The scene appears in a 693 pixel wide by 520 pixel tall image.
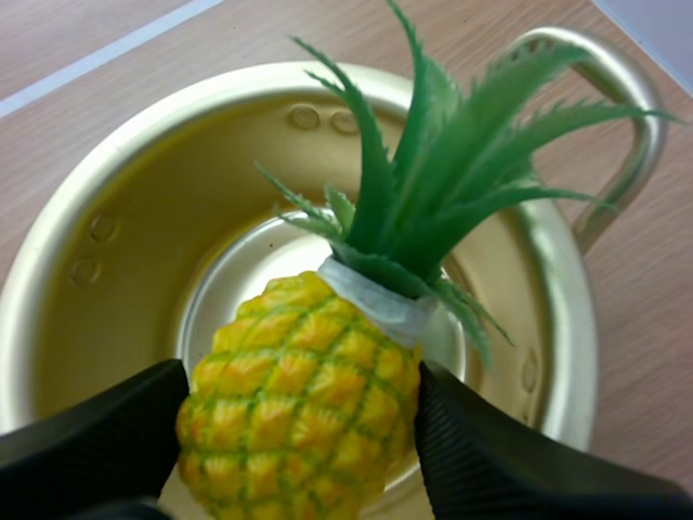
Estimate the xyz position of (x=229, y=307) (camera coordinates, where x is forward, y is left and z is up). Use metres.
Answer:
(0.179, 0.051, -0.018)

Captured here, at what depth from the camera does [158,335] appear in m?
0.171

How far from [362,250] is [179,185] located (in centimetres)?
9.1

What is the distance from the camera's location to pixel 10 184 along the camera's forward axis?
22.8 centimetres

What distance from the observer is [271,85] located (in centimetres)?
13.4

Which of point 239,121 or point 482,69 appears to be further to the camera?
point 482,69

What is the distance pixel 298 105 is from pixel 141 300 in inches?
3.74

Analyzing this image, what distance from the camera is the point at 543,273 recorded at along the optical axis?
3.92 inches

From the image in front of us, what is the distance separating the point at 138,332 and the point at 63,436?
0.318ft

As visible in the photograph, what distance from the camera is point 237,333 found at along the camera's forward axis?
9.3 centimetres

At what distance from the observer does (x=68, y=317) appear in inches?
5.25

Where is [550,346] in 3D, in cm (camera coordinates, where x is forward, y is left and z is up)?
(9.5, -4.6, -1.9)

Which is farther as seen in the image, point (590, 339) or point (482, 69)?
point (482, 69)

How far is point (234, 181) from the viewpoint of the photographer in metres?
0.164

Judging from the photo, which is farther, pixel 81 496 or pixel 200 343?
pixel 200 343

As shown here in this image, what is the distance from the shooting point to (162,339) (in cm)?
17.2

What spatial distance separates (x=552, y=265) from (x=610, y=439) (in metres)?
0.095

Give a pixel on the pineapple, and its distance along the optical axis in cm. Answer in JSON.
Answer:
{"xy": [298, 417], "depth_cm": 8.1}
